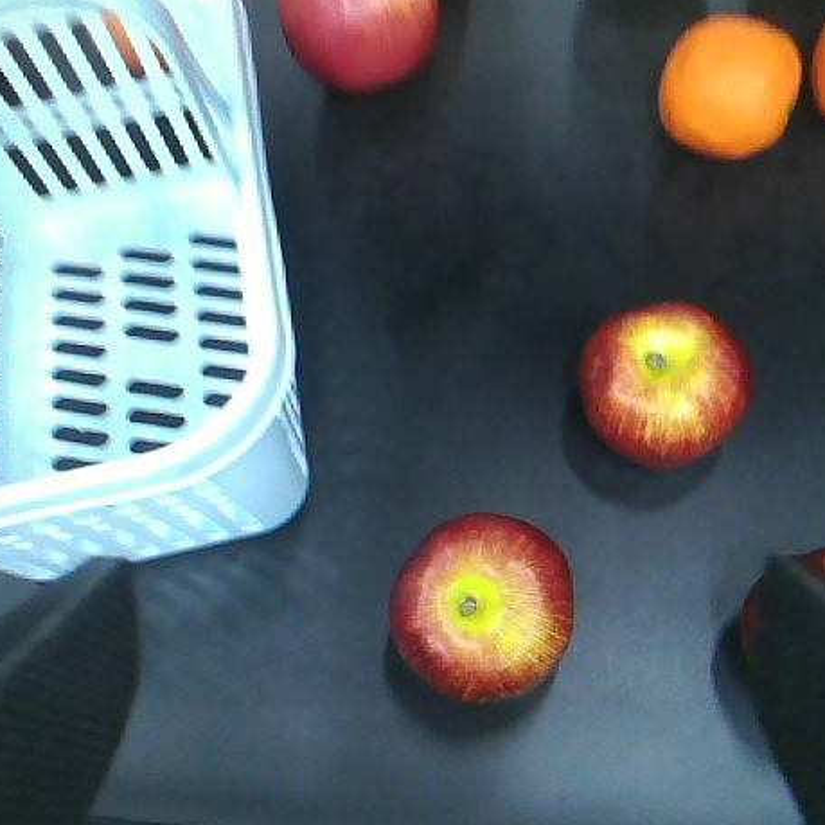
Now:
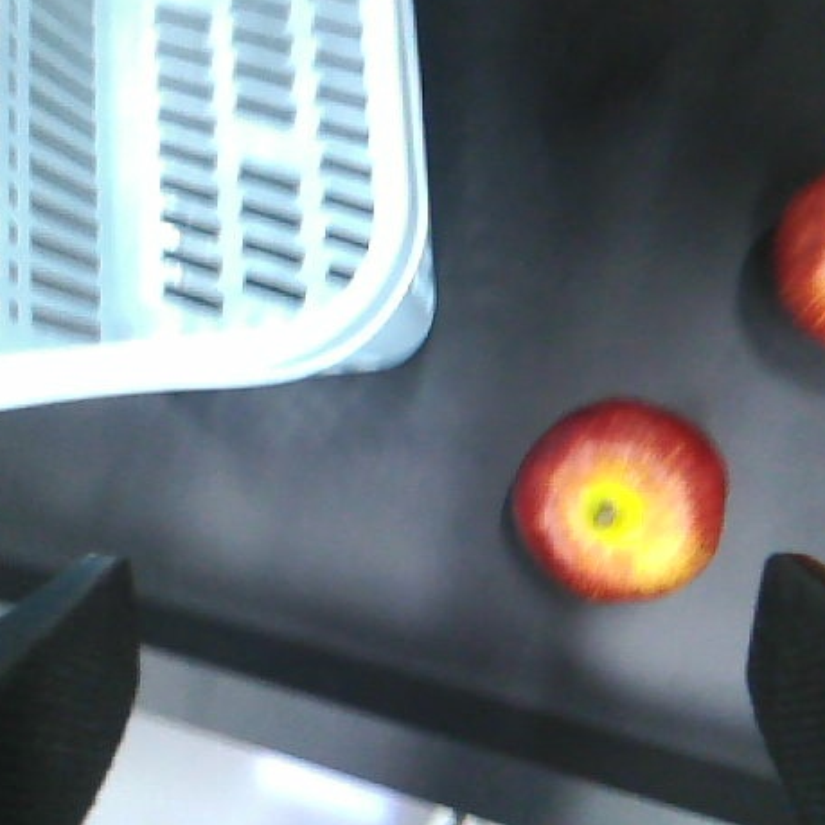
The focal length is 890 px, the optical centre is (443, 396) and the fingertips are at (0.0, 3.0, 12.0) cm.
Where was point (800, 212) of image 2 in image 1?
[589, 350]
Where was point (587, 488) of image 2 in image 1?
[451, 583]
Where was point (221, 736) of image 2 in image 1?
out of view
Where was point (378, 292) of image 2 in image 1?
[253, 405]
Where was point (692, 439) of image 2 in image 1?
[535, 532]
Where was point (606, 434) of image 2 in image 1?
[461, 534]
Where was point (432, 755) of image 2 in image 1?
out of view
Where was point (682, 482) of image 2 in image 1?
[529, 566]
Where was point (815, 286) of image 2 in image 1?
[610, 401]
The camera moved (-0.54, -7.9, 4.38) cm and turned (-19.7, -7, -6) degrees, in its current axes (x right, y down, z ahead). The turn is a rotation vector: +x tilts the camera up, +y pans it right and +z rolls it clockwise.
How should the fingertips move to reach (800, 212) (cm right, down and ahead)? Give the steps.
Match in image 1: (589, 350)
Lens distortion: small
With the camera's turn undone = (589, 350) rotated by (19.7, 7, 6) degrees = (743, 42)
Shift in y = 42 - 212 = -170 px
Pixels from centre = 42 - 396 = -354 px
Depth = (focal length * move down - pixels from centre * move ahead) / shift = (890 * (-7.9) - (-354) * 4.38) / (-170) = (-7031 - (-1550.52)) / (-170) = -5480.48 / (-170) = 32.2 cm
Right of the camera = (x - centre x) * depth / focal length = (800 - 443) * 32.2 / 890 = 12.9 cm
Down from the camera = (y - centre y) * depth / focal length = (212 - 396) * 32.2 / 890 = -6.7 cm
From the fingertips = (right, down, depth) - fingertips = (12.9, -6.7, 32.2) - (0.0, 3.0, 12.0) = (12.9, -9.7, 20.2) cm
Would the fingertips close on that exact spot? no
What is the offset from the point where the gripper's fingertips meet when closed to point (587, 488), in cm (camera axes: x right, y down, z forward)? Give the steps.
Match in image 1: (451, 583)
Lens distortion: small
With the camera's turn undone = (451, 583) rotated by (19.7, 7, 6) degrees = (557, 280)
Shift in y = 280 - 488 = -208 px
Pixels from centre = 280 - 396 = -116 px
Depth = (focal length * move down - pixels from centre * move ahead) / shift = (890 * (-7.9) - (-116) * 4.38) / (-208) = (-7031 - (-508.08)) / (-208) = -6522.92 / (-208) = 31.4 cm
Right of the camera = (x - centre x) * depth / focal length = (587 - 443) * 31.4 / 890 = 5.1 cm
Down from the camera = (y - centre y) * depth / focal length = (488 - 396) * 31.4 / 890 = 3.2 cm
From the fingertips = (right, down, depth) - fingertips = (5.1, 3.2, 31.4) - (0.0, 3.0, 12.0) = (5.1, 0.2, 19.4) cm
Would the fingertips close on that exact spot? no
